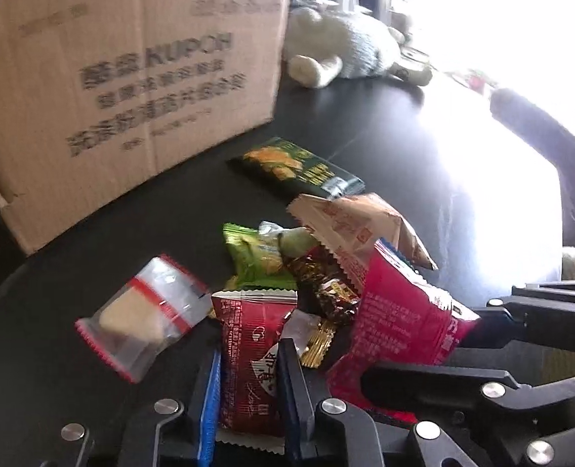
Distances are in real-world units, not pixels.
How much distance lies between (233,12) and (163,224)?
0.149 metres

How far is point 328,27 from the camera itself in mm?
364

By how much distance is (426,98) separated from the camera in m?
0.456

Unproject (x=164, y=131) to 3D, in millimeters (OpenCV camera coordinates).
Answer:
(-78, -68, 185)

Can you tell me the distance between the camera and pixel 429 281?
0.590ft

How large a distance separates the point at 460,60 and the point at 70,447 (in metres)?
4.025

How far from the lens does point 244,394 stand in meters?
0.099

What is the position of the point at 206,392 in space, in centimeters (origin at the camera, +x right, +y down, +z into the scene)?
(-2.2, 4.5, 7.8)

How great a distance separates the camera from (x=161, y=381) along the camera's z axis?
4.53 inches

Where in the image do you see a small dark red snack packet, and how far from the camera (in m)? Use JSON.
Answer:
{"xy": [252, 356], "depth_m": 0.105}

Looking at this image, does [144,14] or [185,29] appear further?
[185,29]

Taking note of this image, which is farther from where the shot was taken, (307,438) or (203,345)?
(203,345)

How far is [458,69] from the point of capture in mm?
2825

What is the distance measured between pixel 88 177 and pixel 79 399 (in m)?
0.123

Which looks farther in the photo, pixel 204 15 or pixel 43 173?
pixel 204 15

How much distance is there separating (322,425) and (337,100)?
35.5 cm

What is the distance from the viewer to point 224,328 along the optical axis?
0.110m

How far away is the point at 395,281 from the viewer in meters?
0.112
